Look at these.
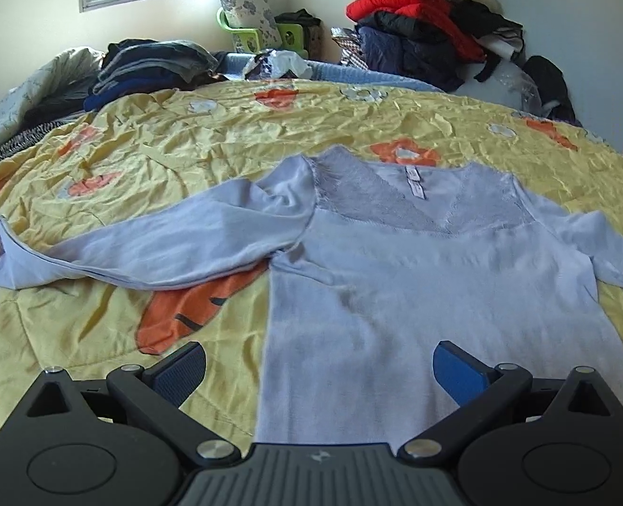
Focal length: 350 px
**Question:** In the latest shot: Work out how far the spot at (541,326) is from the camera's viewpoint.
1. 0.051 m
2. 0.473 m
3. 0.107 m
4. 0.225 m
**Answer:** 4.

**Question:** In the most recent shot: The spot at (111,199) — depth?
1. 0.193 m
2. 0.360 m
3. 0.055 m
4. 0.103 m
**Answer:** 2.

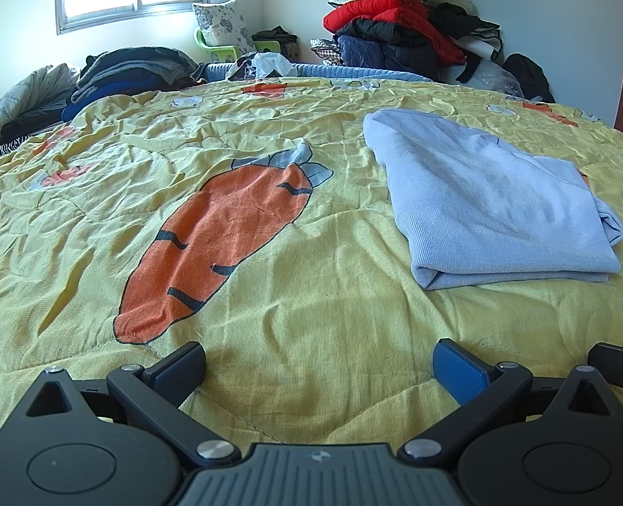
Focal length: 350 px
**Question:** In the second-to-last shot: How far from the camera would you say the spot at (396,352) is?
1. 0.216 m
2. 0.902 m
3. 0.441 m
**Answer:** 1.

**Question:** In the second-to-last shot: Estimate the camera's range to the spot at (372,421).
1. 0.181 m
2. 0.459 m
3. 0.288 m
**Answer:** 1.

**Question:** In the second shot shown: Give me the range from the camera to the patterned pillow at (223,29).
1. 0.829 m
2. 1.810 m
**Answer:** 2.

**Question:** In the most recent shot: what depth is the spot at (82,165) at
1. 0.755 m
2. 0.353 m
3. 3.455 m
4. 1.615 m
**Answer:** 2.

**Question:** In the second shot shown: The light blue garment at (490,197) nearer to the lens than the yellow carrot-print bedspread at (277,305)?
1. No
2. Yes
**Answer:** 1.

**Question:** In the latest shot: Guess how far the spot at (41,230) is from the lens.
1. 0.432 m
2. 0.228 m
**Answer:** 2.

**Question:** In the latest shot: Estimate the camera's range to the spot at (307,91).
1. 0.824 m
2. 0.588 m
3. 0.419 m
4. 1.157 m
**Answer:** 2.

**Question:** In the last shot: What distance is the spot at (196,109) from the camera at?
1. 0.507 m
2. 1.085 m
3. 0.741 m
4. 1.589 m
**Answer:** 1.

